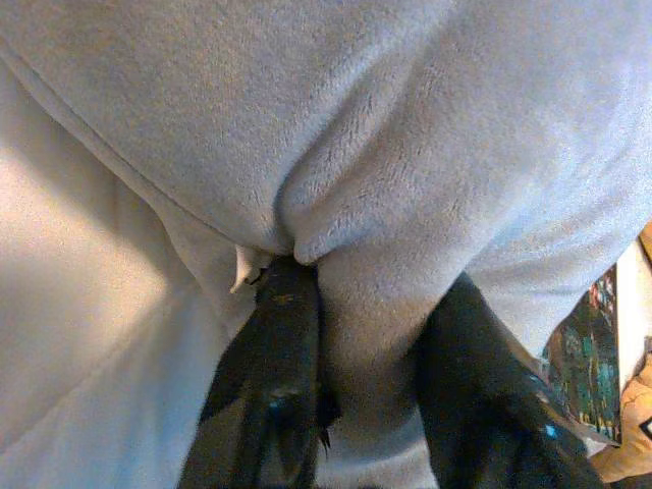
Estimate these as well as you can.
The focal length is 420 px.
(1) depth check: the spot at 637,198 vs the spot at 26,35, which is farther
Answer in JSON.
Solution: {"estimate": "spot at 637,198"}
(2) How far away does the spot at 580,193 sit from the point where this was shot? (Unit: mm) No need to be exact. Answer in JSON.
Solution: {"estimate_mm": 97}
(3) Okay, the spot at 588,398 versus the spot at 475,287: which one's closer to the camera? Answer in JSON.
Solution: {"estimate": "spot at 475,287"}
(4) Calculate the distance from the spot at 26,35 to the spot at 475,287. (Unit: mm) No need to be exact. Answer in JSON.
Solution: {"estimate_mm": 89}
(5) Find the depth of the spot at 147,61. (Unit: mm) No need to be exact. Answer in JSON.
Solution: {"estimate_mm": 66}
(6) Is the spot at 204,53 at less than 90 mm from the camera? Answer in JSON.
Solution: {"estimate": true}
(7) dist the spot at 637,198 to the spot at 580,193? (Unit: mm) No need to be exact. Answer in JSON.
Solution: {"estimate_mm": 26}
